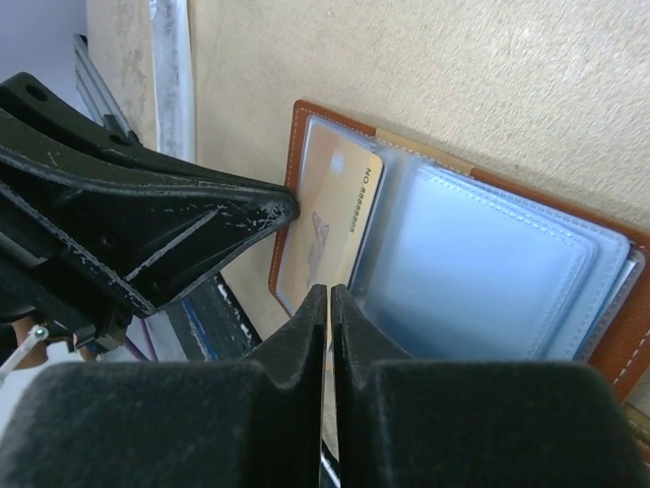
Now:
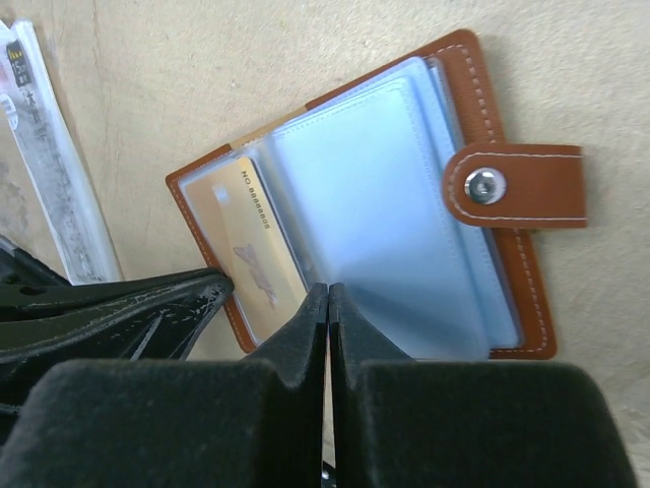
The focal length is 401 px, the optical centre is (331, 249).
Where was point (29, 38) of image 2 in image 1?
out of view
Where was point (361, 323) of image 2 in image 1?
on the gripper
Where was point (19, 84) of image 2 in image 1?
out of view
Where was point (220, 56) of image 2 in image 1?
out of view
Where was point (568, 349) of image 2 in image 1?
hidden
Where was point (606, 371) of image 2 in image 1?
hidden
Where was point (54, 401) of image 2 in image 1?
on the gripper
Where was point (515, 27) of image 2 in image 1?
out of view
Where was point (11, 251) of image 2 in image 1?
[126, 131]
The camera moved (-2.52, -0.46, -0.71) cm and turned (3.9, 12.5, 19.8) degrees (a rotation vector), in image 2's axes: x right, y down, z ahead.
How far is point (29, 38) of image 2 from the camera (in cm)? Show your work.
Match in image 1: out of view, so can't triangulate
Depth ≈ 23.3 cm
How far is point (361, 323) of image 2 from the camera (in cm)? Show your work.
Match in image 1: it moves with the camera, so can't triangulate
Depth ≈ 10.2 cm
